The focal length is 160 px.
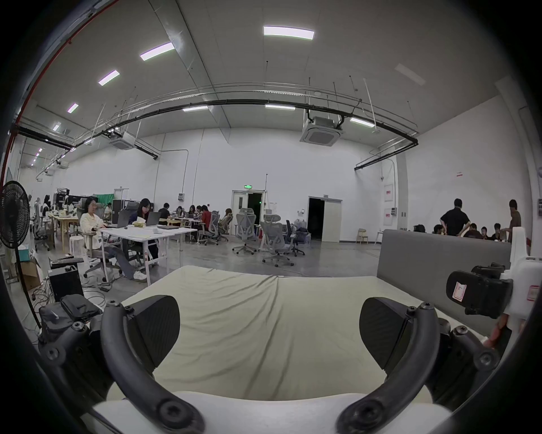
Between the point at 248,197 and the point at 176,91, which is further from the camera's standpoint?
the point at 248,197

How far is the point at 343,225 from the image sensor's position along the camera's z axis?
24.121 ft

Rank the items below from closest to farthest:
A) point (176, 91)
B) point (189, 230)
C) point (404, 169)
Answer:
point (189, 230) < point (176, 91) < point (404, 169)

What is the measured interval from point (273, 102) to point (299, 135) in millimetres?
4456

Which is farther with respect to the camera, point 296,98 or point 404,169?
point 404,169

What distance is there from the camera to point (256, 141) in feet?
23.590

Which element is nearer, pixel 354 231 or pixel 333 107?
pixel 333 107

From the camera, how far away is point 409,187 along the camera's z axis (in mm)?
5917

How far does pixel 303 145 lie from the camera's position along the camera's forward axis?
725.0cm

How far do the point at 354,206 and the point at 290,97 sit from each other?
5.758 m

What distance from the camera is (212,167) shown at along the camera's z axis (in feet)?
23.459

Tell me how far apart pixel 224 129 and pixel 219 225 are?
4441 mm

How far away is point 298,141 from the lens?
7.243m

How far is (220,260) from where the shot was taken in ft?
11.004

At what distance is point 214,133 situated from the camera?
712.0 cm

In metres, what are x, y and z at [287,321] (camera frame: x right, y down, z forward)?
(0.086, 0.551, 0.737)

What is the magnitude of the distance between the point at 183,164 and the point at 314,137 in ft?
21.050

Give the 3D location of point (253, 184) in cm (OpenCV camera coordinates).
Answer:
(-81.9, -151.7, 722.8)

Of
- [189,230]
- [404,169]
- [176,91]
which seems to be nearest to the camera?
[189,230]

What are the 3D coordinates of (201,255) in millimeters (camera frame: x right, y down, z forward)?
(-1643, 900, 3543)

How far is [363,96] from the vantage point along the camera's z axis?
3758 mm

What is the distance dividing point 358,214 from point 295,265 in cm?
559.3

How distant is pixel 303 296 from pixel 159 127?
9.722 meters
